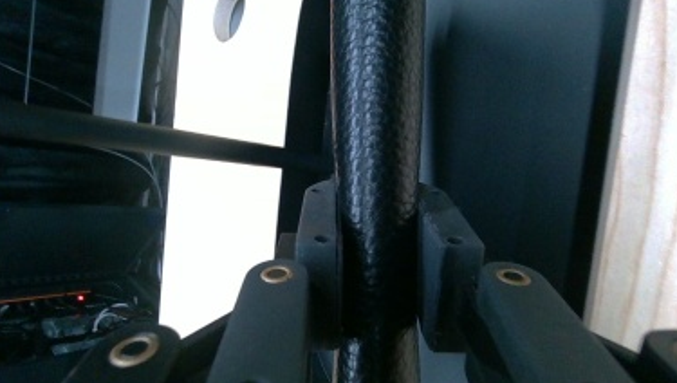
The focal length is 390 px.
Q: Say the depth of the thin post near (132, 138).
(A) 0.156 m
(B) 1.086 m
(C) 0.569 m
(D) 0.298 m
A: A
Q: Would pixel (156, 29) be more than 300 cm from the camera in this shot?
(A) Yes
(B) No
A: B
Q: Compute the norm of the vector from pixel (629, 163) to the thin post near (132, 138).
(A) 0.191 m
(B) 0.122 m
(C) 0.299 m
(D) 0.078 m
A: A
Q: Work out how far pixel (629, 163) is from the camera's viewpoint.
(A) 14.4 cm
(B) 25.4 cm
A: A
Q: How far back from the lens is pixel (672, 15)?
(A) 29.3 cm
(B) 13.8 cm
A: B
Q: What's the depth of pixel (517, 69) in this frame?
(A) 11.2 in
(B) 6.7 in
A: B
